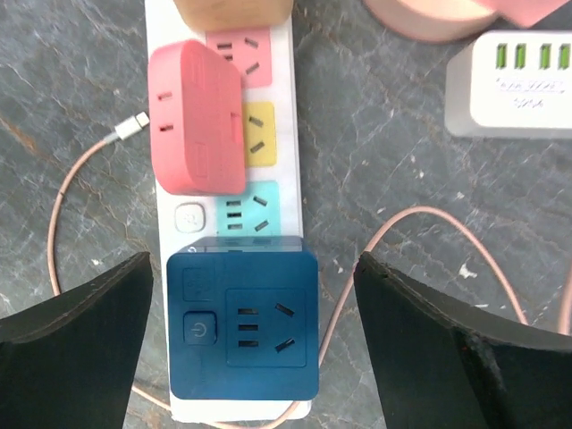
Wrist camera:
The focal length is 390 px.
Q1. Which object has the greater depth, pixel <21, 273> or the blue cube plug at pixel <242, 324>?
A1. Pixel <21, 273>.

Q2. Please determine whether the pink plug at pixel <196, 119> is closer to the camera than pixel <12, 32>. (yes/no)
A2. Yes.

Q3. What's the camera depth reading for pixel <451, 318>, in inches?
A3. Roughly 3.4 in.

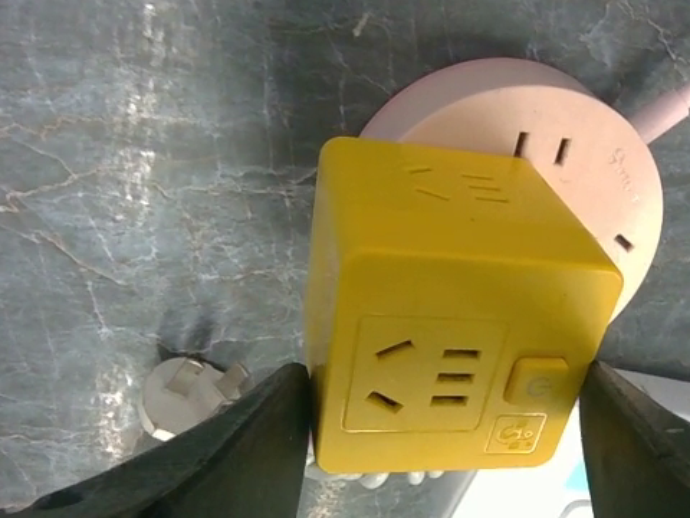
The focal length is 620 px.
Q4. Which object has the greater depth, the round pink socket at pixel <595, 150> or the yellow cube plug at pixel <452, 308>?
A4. The round pink socket.

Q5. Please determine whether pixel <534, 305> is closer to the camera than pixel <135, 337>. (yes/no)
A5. Yes.

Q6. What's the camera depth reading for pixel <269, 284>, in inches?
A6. Roughly 8.5 in.

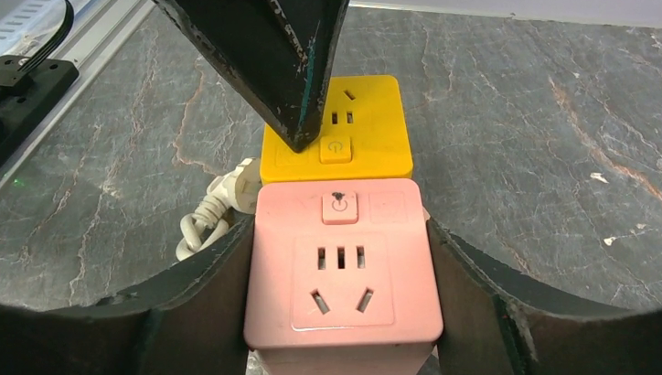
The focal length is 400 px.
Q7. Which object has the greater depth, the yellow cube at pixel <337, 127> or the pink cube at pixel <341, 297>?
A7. The yellow cube.

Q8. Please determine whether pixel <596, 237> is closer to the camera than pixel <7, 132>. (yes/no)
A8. Yes.

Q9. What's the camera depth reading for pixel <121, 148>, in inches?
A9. Roughly 11.1 in.

